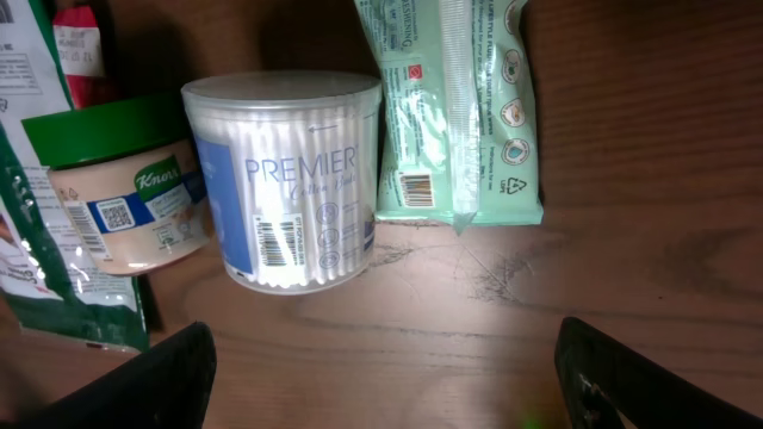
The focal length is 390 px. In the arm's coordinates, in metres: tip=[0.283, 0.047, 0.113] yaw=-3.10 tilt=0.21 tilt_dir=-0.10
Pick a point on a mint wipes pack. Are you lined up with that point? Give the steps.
Mint wipes pack: at (448, 173)
Spot straight below the gripper: (423, 201)
Offset right in the image ≈ 0.012 m
Offset up in the image ≈ 0.017 m
Image right, in the arm's axes = (cos(yaw), sin(yaw)) = (cos(-3.10), sin(-3.10)) = (-0.999, -0.042)
Image up, in the arm's axes = (-sin(yaw), cos(yaw)) = (0.042, -0.999)
Move = offset right × image right + offset up × image up = 0.012 × (-0.999, -0.042) + 0.017 × (0.042, -0.999) = (-0.011, -0.017) m
New position = tip + move = (0.283, 0.047) + (-0.011, -0.017) = (0.272, 0.030) m
Distance to move = √((-0.011)² + (-0.017)²) = 0.02025 m
Lined up (within 0.02 m)? 0.02025 ≥ 0.02, so no
